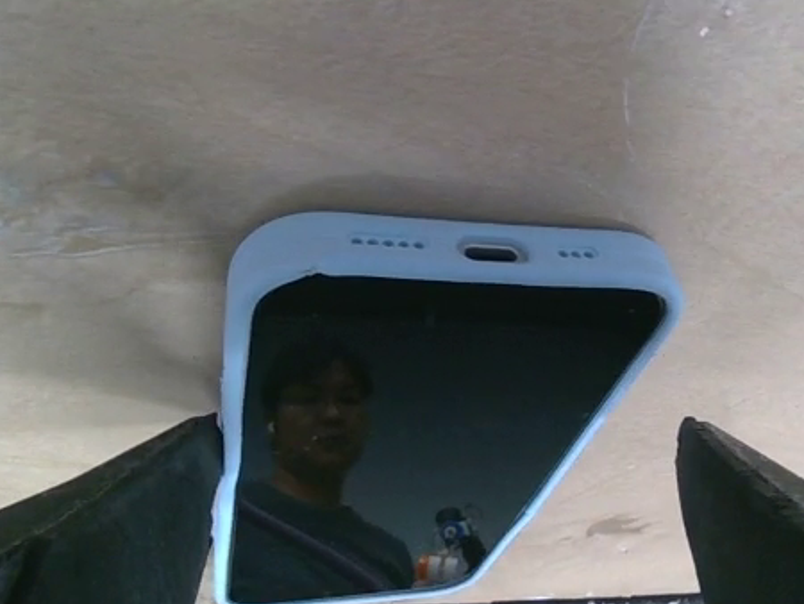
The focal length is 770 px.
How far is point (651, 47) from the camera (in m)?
0.102
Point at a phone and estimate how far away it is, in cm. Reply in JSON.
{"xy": [438, 347], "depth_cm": 13.0}
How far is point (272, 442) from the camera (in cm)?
14.3
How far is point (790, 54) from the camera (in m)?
0.107
